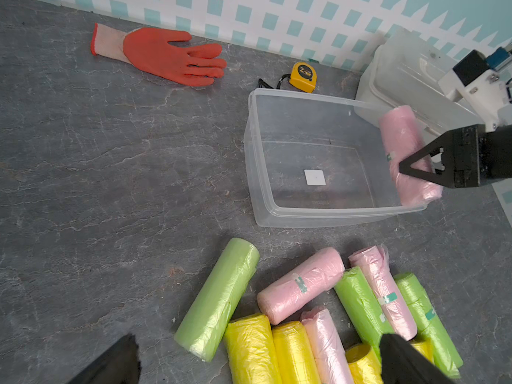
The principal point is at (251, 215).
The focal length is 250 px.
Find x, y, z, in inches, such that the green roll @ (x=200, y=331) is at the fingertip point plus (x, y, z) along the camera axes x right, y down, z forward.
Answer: (-2.5, 3.1, 7.4)
